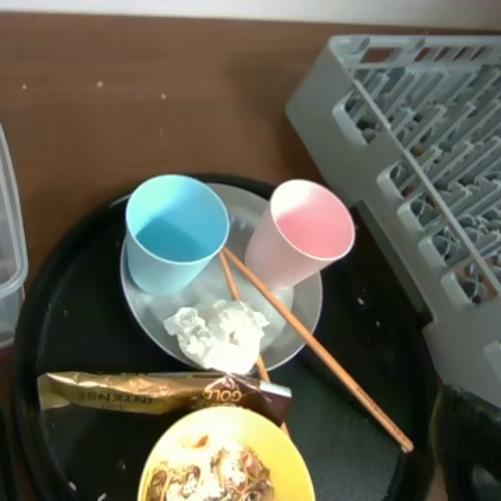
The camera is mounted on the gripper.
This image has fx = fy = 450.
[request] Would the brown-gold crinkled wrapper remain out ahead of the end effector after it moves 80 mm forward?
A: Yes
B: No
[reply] A: Yes
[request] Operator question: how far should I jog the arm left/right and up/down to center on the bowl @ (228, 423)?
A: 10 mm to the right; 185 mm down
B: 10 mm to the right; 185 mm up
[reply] A: 10 mm to the right; 185 mm down
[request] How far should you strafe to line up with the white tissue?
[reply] 3 mm to the right
